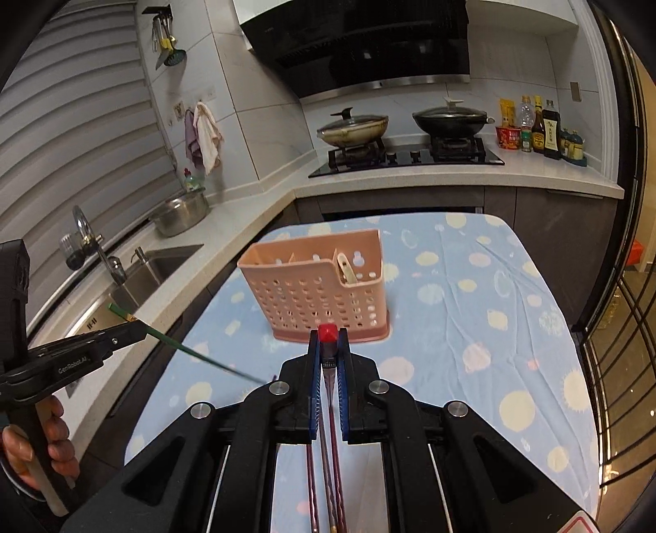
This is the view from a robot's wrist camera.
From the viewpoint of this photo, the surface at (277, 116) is 100.2 cm away.
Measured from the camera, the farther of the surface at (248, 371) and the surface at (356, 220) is the surface at (356, 220).
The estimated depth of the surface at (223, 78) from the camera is 67.4 cm.
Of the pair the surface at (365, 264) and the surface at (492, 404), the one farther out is the surface at (365, 264).
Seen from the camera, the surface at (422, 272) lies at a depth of 44.2 cm.
